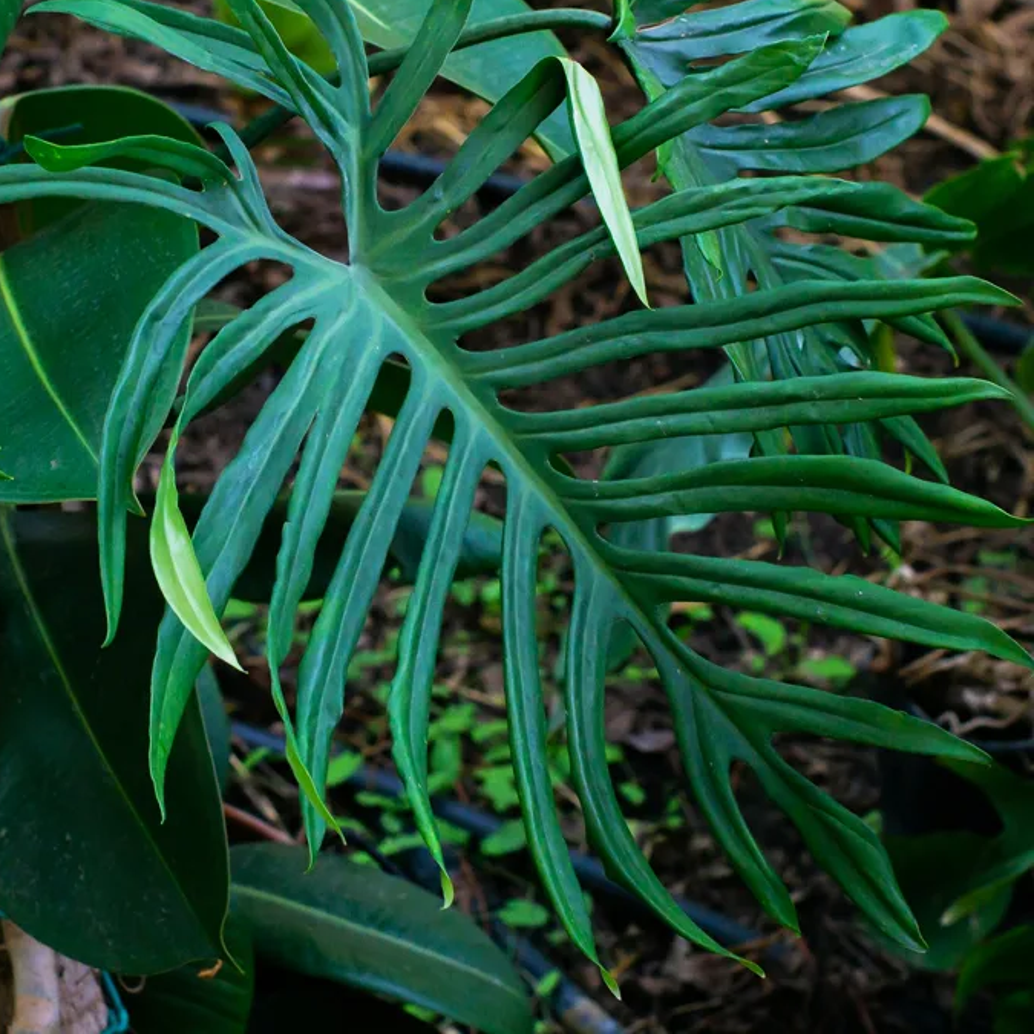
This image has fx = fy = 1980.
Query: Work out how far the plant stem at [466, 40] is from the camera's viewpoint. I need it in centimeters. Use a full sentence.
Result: In camera coordinates, the plant stem at [466, 40] has a depth of 85.9 cm.
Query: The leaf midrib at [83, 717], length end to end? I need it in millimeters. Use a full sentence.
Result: Physically, the leaf midrib at [83, 717] is about 247 mm in length.
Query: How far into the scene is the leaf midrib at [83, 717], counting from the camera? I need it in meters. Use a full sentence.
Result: Looking through the camera, the leaf midrib at [83, 717] is about 0.985 m away.
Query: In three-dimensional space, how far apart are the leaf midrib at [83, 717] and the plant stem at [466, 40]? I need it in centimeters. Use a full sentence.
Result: The actual distance between the leaf midrib at [83, 717] and the plant stem at [466, 40] is close to 38.6 cm.
